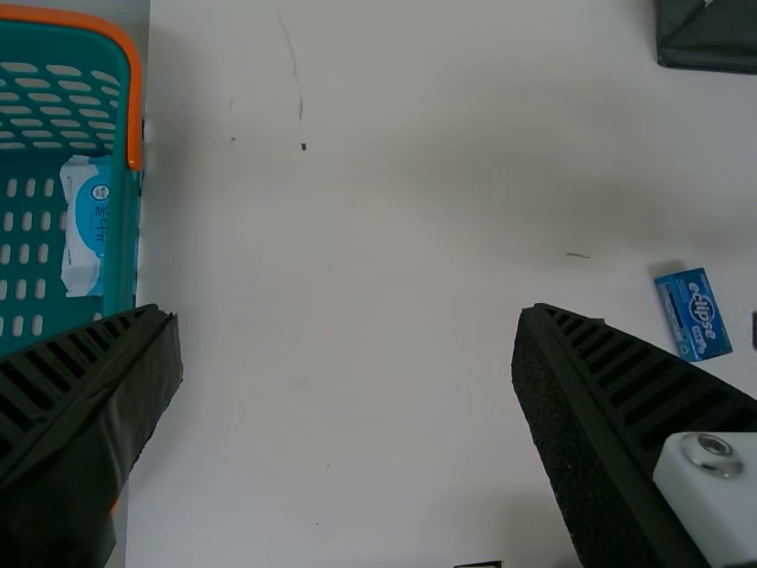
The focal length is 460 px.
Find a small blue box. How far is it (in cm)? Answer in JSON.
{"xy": [694, 320], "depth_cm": 38.5}
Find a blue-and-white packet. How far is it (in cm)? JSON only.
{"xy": [85, 176], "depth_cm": 45.1}
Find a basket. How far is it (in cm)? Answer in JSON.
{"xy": [69, 65], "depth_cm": 36.9}
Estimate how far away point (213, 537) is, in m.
0.325
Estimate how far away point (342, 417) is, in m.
0.354
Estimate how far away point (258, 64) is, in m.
0.401
